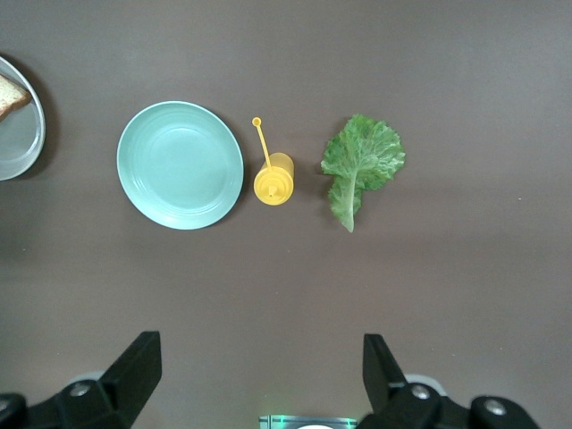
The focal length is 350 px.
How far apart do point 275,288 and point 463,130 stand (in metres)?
0.397

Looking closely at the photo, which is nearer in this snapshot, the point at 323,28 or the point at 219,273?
the point at 323,28

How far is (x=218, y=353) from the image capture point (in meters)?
0.656

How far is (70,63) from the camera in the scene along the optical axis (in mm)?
521

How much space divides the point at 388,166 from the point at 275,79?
0.214m

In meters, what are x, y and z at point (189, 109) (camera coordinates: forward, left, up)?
(0.512, 0.146, 0.158)

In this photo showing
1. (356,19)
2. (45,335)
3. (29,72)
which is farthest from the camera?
(45,335)

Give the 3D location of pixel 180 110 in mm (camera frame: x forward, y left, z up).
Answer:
(516, 161, 158)

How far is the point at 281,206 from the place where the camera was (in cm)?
56.9

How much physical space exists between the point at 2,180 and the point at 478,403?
2.402 ft

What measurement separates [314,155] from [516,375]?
0.557 metres

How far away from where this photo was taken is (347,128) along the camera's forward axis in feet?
1.661

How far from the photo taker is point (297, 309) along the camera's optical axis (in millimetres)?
622

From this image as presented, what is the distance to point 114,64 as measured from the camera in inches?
20.41

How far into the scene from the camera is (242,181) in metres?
0.558

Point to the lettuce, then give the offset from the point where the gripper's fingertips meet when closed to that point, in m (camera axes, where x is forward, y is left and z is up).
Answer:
(357, 165), offset (0.358, -0.116, 0.136)

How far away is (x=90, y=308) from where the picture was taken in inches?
25.33

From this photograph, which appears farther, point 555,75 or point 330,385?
point 330,385
